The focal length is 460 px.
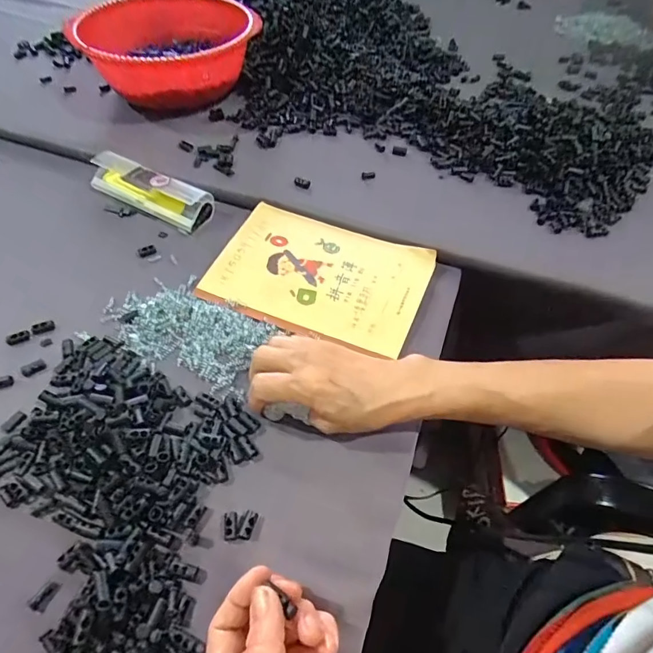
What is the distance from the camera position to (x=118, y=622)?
27.7 centimetres

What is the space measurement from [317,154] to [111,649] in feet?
1.72

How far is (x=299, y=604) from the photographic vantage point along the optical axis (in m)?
0.27

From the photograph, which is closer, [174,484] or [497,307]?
[174,484]

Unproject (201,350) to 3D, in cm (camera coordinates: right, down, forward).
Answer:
(-11.2, 2.1, 41.1)

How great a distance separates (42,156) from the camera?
1.930ft

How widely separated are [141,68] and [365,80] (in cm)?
30.3

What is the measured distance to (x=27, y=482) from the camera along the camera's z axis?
339 millimetres

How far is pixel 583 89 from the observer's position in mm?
705

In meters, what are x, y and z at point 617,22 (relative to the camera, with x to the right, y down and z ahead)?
(0.541, -0.567, 0.849)

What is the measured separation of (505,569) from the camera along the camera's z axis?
15.67 inches

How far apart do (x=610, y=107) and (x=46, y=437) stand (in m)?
0.83

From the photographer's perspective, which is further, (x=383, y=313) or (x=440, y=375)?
(x=383, y=313)

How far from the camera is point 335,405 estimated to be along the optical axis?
0.33 meters

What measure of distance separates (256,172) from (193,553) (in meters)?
0.41

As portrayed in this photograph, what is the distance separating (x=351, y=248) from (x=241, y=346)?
161 millimetres

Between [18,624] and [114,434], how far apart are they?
0.412ft

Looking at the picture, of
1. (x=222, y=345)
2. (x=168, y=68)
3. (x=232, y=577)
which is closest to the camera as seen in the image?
(x=232, y=577)

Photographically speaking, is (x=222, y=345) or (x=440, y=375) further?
(x=222, y=345)

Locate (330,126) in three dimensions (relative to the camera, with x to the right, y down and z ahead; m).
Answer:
(0.006, -0.275, 0.627)

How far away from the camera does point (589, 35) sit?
84.1 cm

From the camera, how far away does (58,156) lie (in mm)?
584

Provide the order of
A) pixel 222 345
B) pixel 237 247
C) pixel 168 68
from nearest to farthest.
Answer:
pixel 222 345, pixel 237 247, pixel 168 68
